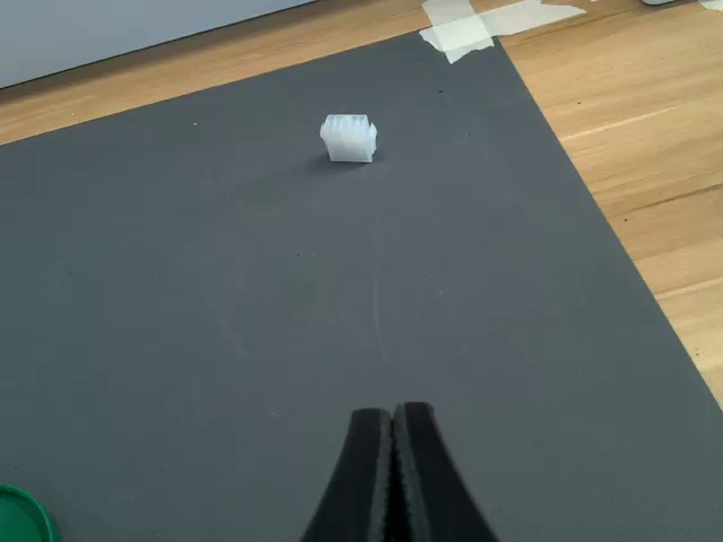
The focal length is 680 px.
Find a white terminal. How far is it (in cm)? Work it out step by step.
Pixel: (350, 138)
Edges: (321, 138), (376, 138)
Size in the image = 376 - 321 = 55 px
Actual size ≈ 3.1 cm
Depth = focal length · actual size / size in the image = 680 · 3.1 / 55 = 38.3 cm
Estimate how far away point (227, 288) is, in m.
0.34
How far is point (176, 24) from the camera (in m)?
0.47
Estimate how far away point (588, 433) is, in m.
0.26
